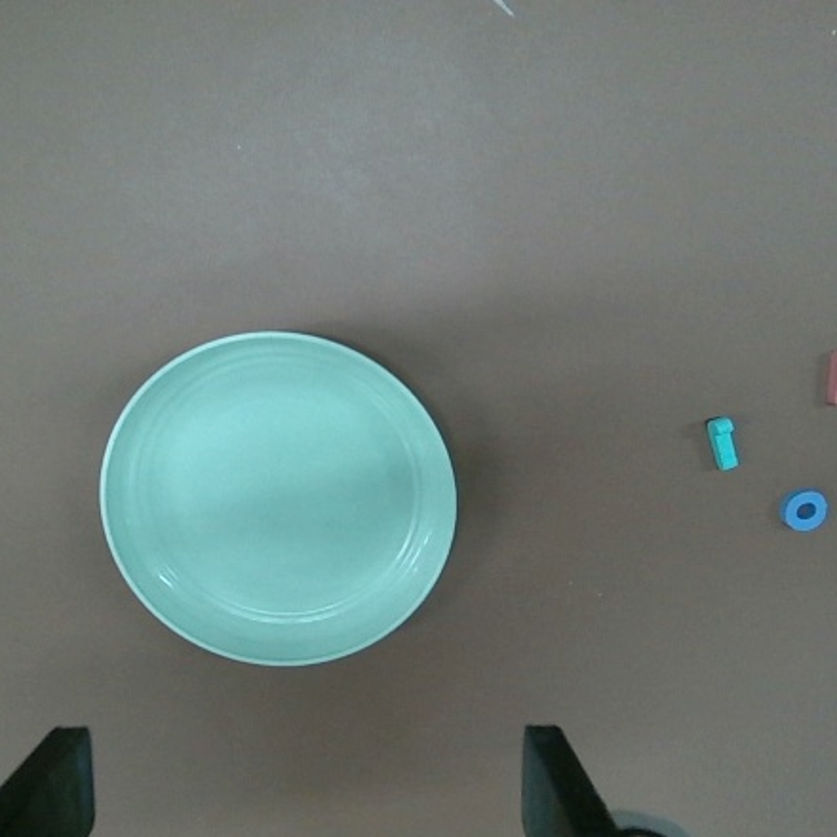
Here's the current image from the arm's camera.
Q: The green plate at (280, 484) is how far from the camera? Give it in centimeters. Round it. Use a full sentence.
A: The green plate at (280, 484) is at a depth of 43 centimeters.
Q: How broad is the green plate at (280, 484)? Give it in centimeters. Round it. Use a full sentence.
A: The physical width of the green plate at (280, 484) comes out to 20 centimeters.
